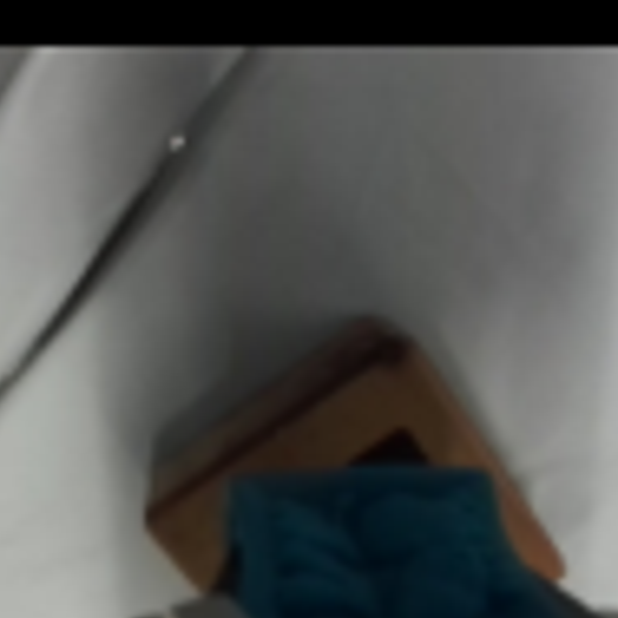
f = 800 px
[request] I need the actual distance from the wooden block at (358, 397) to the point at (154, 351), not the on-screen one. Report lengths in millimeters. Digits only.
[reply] 67
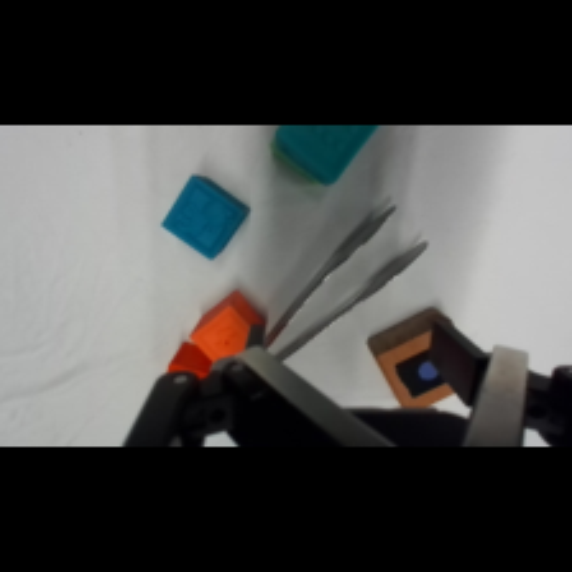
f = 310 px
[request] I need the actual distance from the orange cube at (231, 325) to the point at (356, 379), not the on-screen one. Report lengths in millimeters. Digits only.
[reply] 173
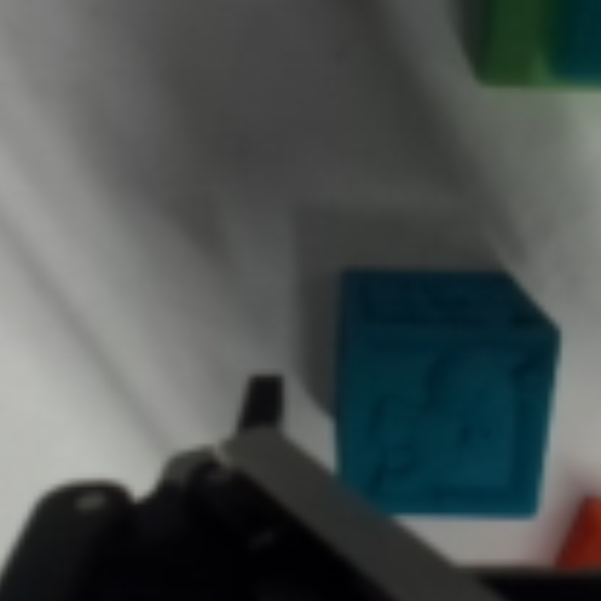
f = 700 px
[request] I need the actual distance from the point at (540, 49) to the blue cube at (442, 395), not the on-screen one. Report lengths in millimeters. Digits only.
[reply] 88
